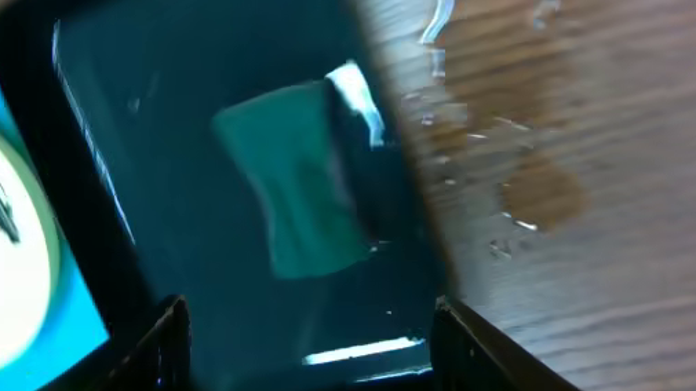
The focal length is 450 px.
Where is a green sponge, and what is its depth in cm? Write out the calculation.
Location: (291, 190)
Edge pixels: (268, 92), (313, 277)
Apparent size = √((313 − 268)² + (277 − 92)²) = 190 px
Physical size ≈ 10.1 cm
Depth = focal length × physical size / apparent size = 450 × 10.1 / 190 = 23.9 cm
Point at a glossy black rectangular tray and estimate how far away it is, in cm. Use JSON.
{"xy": [134, 88], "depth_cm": 25.3}
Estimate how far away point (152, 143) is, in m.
0.258
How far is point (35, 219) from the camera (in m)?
0.283
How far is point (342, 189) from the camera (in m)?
0.233
